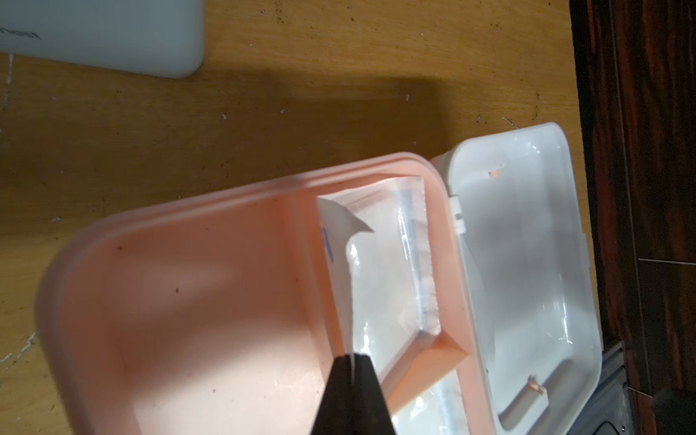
The depth of the surface at (405, 261) is 15.3 centimetres.
The surface at (655, 378) and the surface at (230, 116) differ in depth, and the closer of them is the surface at (230, 116).
The vector from the surface at (230, 116) to the surface at (405, 261) has a length of 16.9 centimetres.
Comparing the surface at (392, 305) and the surface at (529, 325), the more distant object is the surface at (529, 325).
From the viewpoint of this photo, the surface at (670, 359) is 44.4 centimetres away.
In the real scene, the surface at (392, 305) and the surface at (529, 325) are separated by 15.3 centimetres, point to point.
The scene depth at the surface at (606, 104) is 46.3 centimetres.
The actual distance between the surface at (670, 359) and the surface at (606, 104) is close to 40.0 centimetres.
